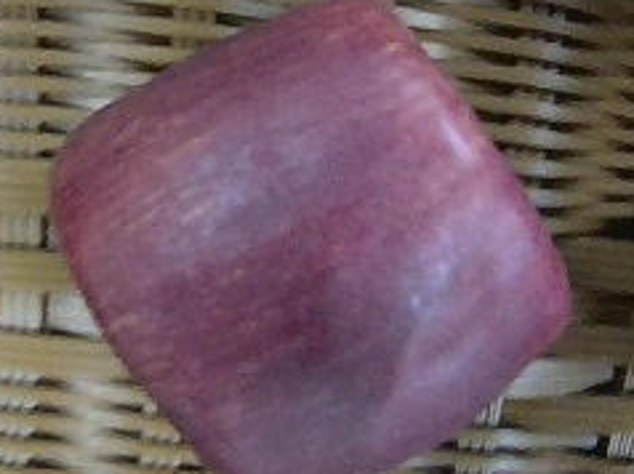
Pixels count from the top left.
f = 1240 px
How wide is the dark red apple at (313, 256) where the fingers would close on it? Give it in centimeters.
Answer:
around 6.1cm
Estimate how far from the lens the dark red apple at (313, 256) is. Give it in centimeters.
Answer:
around 17.1cm
